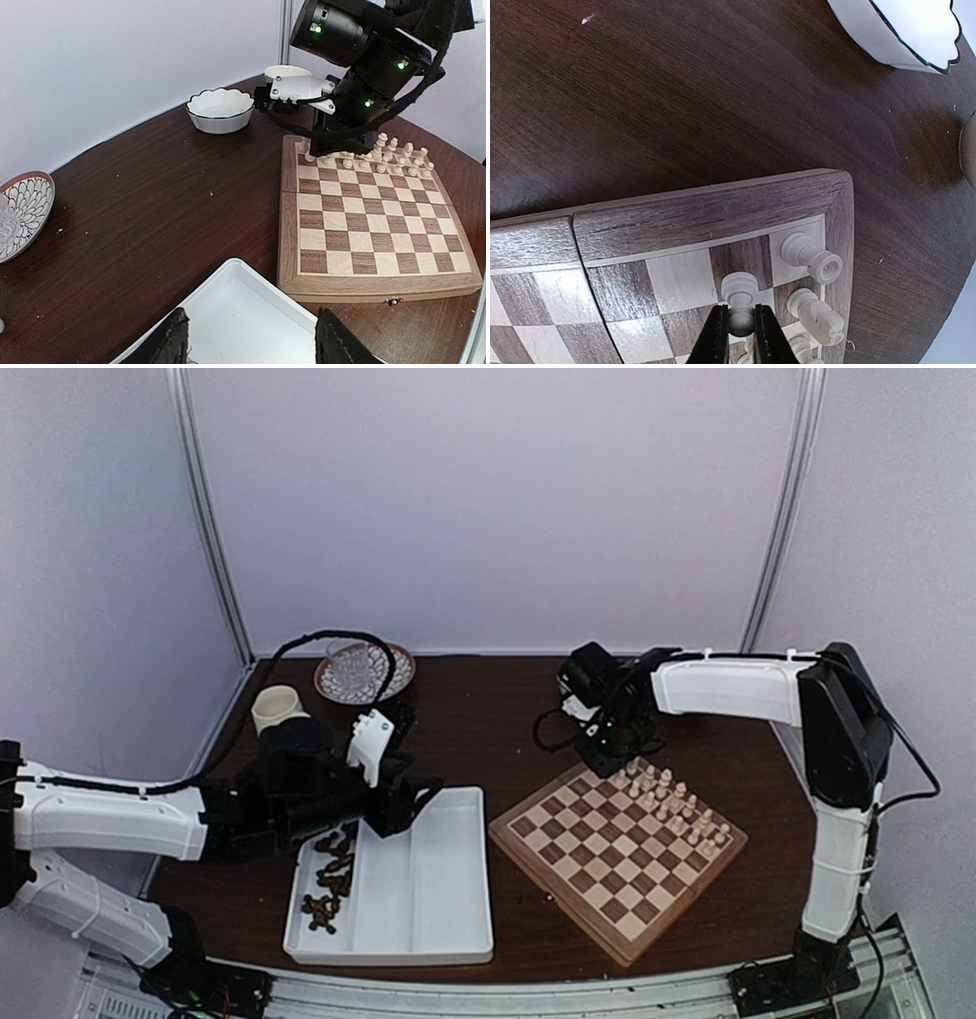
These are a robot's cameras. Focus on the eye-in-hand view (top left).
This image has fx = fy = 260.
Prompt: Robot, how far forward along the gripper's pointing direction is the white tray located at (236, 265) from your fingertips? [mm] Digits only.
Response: 138

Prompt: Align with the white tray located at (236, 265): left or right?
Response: left

